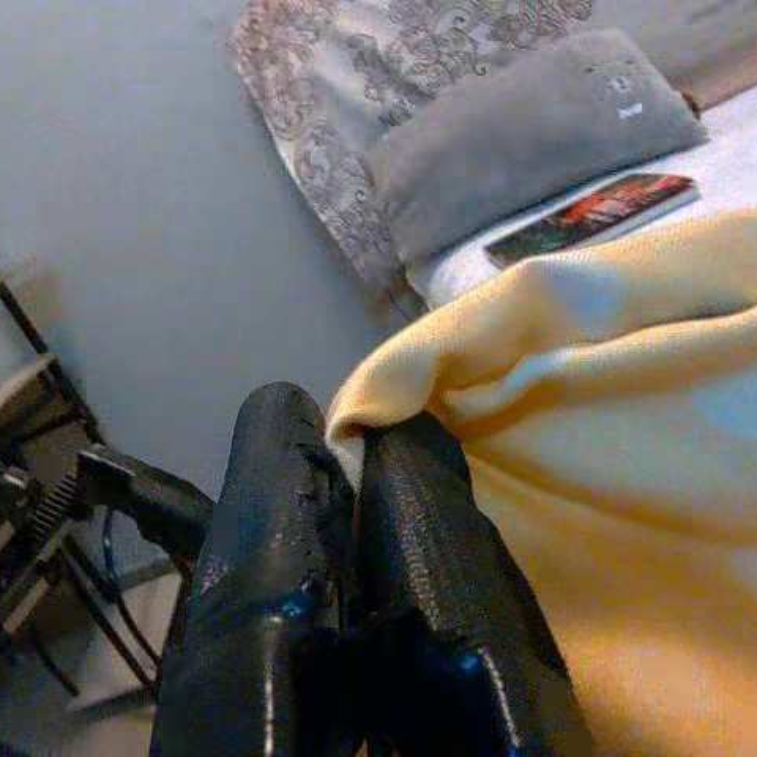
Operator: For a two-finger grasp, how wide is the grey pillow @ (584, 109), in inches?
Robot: roughly 7.3 inches
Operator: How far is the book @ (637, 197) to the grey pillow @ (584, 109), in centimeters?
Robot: roughly 16.6 centimeters
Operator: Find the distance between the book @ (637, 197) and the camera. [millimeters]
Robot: roughly 753 millimeters
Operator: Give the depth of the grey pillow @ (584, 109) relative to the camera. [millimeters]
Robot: roughly 838 millimeters
